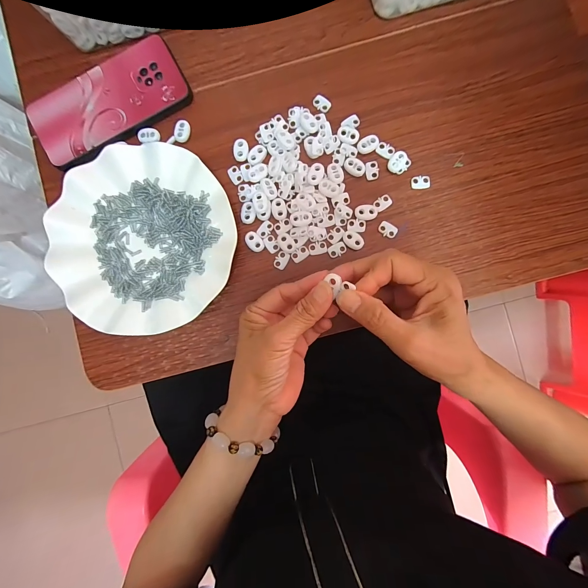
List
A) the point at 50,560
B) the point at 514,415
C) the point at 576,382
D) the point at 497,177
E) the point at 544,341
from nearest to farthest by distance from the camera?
the point at 514,415, the point at 497,177, the point at 576,382, the point at 544,341, the point at 50,560

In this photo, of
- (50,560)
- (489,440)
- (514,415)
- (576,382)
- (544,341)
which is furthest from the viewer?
(50,560)

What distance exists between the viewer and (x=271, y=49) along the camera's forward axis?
11.82 inches

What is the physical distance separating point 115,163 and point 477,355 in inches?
14.75

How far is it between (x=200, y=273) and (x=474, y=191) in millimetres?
295

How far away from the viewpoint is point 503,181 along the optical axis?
0.938 ft

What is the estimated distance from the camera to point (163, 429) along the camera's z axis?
39.7cm

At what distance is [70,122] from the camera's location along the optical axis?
0.950 ft

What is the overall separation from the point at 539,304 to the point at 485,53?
2.439ft

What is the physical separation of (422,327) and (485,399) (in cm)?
9.0

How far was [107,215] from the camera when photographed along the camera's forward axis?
29.2 centimetres

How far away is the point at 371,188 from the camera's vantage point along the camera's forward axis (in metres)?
0.289

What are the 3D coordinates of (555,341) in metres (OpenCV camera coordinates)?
(0.731, 0.133, 0.776)

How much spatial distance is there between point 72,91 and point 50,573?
185.4 centimetres

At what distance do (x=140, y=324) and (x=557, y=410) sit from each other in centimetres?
39.0

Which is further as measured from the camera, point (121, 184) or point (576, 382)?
point (576, 382)

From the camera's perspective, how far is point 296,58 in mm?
297

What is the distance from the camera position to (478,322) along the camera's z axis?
789mm

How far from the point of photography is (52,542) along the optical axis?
1245 millimetres

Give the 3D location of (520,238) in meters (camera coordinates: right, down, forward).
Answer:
(0.231, -0.057, 0.283)

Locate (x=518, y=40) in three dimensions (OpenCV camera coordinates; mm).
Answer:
(232, -261, 287)

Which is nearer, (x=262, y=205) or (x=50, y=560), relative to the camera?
(x=262, y=205)
